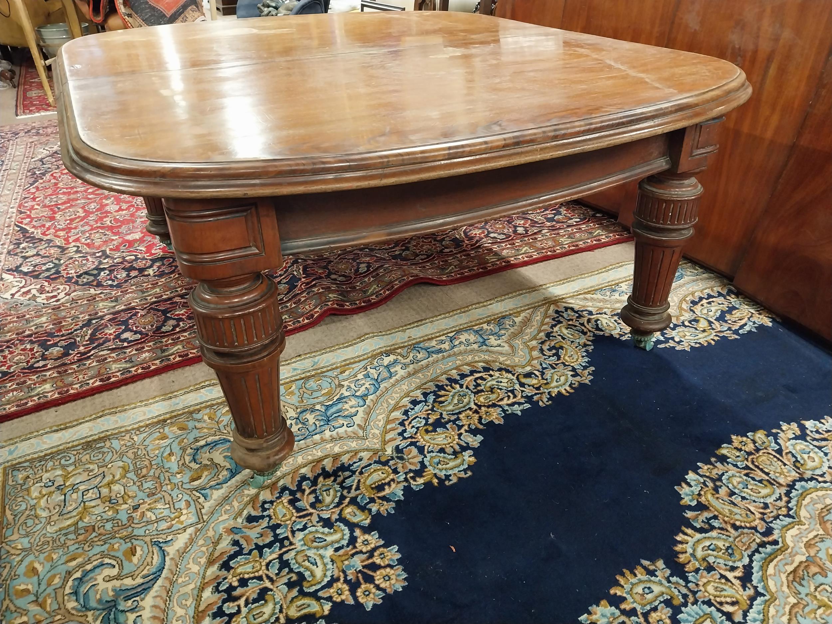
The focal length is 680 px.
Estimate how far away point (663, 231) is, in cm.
174.6
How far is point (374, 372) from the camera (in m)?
1.897
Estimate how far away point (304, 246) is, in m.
1.260
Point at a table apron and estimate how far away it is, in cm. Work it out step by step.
Position in the image: (458, 198)
Opposite edges: (281, 231), (667, 158)
Span in the image = sqrt((667 - 281)^2 + (231 - 158)^2) = 393 px
True span ≈ 76.4 cm
Depth = focal length * true span / span in the image = 680 * 76.4 / 393 = 132.2 cm
